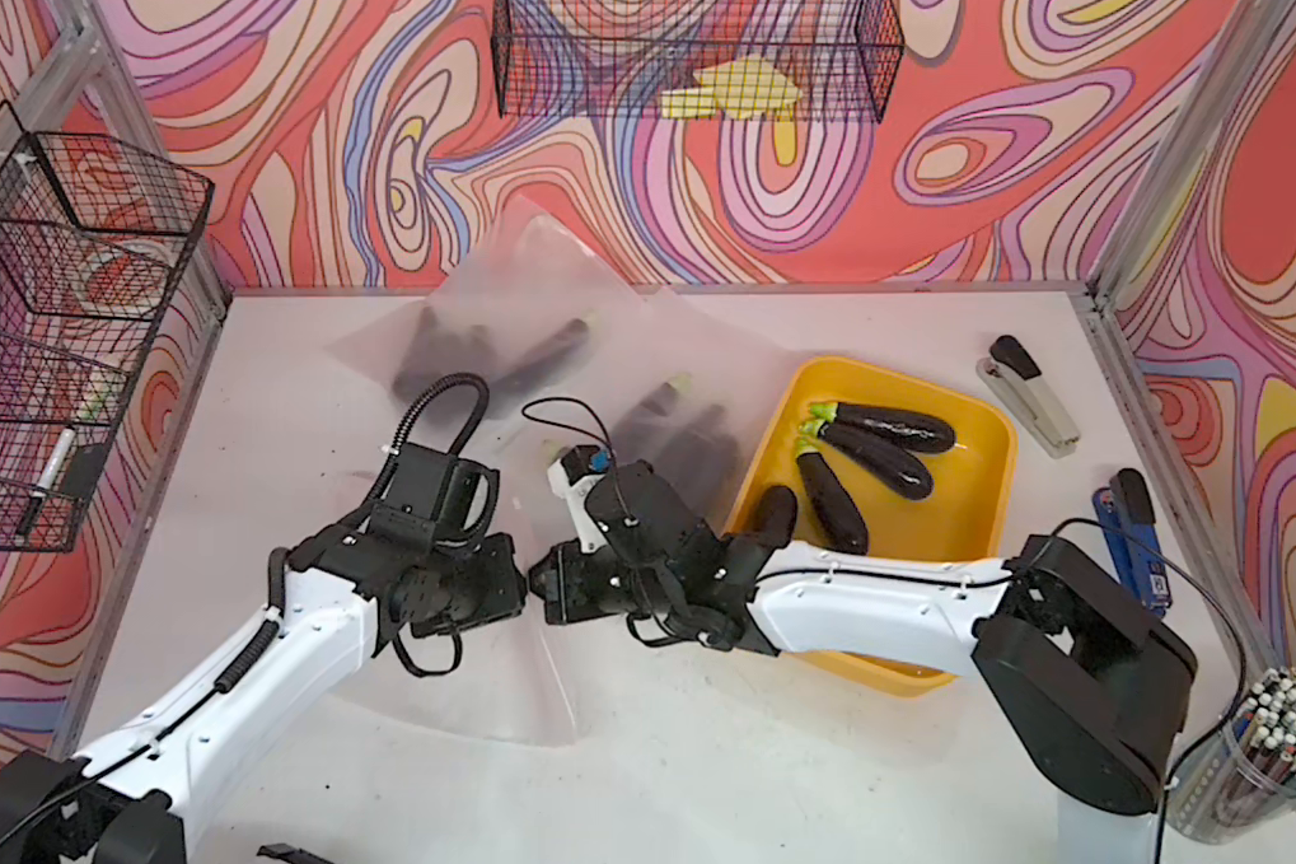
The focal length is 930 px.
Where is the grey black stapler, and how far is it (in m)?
(1005, 370), 1.102 m
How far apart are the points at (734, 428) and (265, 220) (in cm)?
64.1
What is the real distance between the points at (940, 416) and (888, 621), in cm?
54.3
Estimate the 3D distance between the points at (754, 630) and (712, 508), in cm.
37.7
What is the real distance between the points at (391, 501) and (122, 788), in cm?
26.8
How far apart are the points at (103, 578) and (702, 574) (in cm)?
69.1
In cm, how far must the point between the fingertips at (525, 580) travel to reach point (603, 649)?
12.1
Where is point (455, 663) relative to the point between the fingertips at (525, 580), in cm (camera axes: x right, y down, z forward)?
-4.0, 3.4, -14.2
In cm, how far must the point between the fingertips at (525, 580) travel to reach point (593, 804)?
20.5
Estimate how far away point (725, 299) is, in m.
1.25
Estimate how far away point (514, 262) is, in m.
1.20
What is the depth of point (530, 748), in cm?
85.8
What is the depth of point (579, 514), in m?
1.02
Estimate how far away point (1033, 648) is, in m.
0.48
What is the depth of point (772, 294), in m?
1.25
